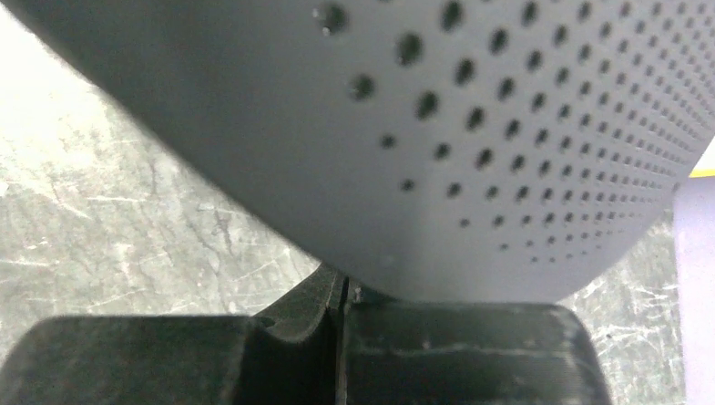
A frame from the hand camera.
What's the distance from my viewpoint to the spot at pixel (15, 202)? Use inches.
about 10.5 inches

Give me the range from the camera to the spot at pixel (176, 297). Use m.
about 0.301 meters

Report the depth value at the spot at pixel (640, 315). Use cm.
about 46.4 centimeters

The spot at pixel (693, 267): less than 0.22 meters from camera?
nope

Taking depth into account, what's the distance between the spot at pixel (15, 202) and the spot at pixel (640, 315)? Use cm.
about 61.9 centimeters

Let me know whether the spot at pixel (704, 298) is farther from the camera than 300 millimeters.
yep

